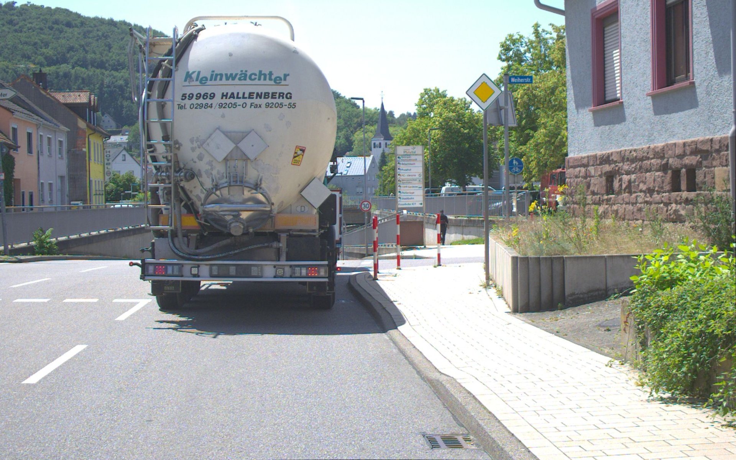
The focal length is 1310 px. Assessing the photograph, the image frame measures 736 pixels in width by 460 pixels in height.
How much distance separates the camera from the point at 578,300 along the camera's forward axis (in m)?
15.5

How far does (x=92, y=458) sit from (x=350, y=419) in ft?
6.61

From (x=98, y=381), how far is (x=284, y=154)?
5340mm

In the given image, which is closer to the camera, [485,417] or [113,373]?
[485,417]

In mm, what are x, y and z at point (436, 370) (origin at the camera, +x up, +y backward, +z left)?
(-1296, -11759, -631)

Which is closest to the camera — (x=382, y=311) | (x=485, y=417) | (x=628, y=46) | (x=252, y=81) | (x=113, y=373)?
(x=485, y=417)

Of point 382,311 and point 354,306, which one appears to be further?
point 354,306

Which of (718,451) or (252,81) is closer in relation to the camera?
(718,451)

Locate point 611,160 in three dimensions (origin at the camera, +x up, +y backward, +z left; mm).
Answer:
(1091, -22300, -4181)

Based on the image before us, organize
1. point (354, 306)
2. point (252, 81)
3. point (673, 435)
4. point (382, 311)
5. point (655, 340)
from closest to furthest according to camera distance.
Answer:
point (673, 435), point (655, 340), point (252, 81), point (382, 311), point (354, 306)

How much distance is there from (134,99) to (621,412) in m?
8.98

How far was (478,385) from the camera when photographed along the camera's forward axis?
10164mm

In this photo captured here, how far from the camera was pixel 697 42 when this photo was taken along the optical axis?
739 inches

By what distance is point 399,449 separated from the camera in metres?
8.21

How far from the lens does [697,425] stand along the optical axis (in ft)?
26.5

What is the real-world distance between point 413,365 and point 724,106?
6.63 meters

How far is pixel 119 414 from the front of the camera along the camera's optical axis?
952cm

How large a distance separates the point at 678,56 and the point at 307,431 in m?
12.0

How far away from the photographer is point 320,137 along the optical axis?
1625 centimetres

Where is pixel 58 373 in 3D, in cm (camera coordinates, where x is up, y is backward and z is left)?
(-133, -1184, 277)

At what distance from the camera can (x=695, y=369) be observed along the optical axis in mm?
8551

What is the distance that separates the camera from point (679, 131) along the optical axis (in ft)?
61.4

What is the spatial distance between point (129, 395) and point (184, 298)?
7553 mm
